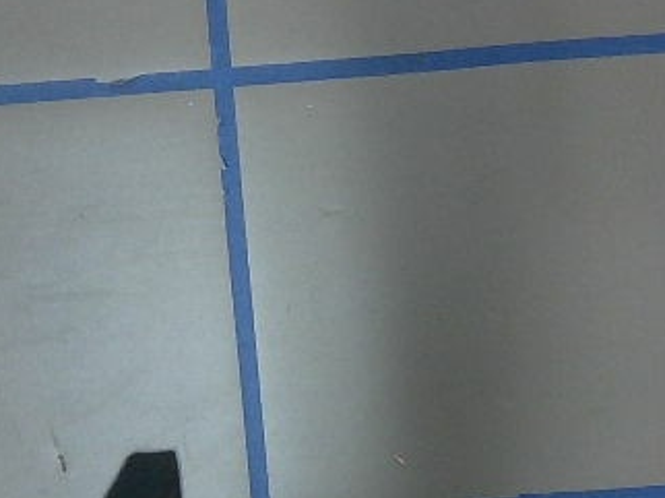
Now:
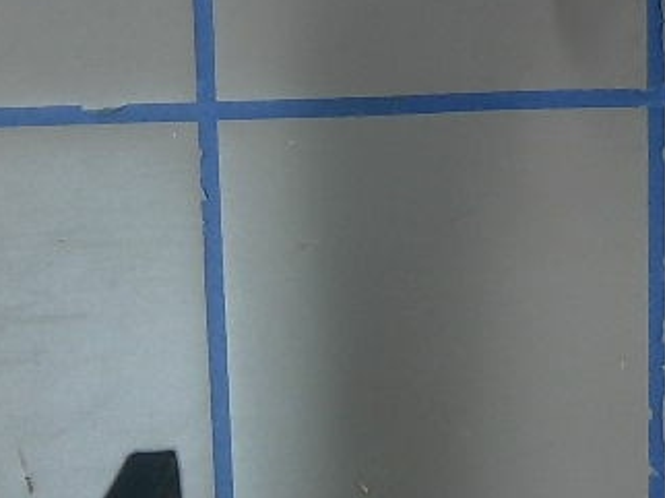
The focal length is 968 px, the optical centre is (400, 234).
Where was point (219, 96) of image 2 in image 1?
[235, 61]
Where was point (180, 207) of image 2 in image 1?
[200, 178]
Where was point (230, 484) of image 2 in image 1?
[263, 459]
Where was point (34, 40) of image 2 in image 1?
[44, 13]
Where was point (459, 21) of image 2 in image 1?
out of view
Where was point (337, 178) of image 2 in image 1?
[359, 141]
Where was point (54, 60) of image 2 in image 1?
[66, 33]
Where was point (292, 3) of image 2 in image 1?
out of view
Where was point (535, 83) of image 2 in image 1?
[563, 32]
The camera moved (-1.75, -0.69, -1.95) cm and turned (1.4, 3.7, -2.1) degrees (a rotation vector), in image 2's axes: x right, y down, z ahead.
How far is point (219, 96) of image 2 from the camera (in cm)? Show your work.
In image 1: (235, 61)
Lens distortion: small
With the camera's turn undone = (235, 61) rotated by (-1.4, -3.7, 2.1) degrees = (177, 76)
Disparity in x = 177 - 219 = -42 px
Pixels from centre = 177 - 400 = -223 px
Depth = (focal length * move right - pixels from centre * move ahead) / disparity = (968 * (-1.75) - (-223) * (-1.95)) / (-42) = (-1694 - 434.85) / (-42) = -2128.85 / (-42) = 50.7 cm
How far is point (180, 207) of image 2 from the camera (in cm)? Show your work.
In image 1: (200, 178)
Lens distortion: small
With the camera's turn undone = (200, 178) rotated by (-1.4, -3.7, 2.1) degrees = (136, 192)
Disparity in x = 136 - 180 = -44 px
Pixels from centre = 136 - 400 = -264 px
Depth = (focal length * move right - pixels from centre * move ahead) / disparity = (968 * (-1.75) - (-264) * (-1.95)) / (-44) = (-1694 - 514.8) / (-44) = -2208.8 / (-44) = 50.2 cm
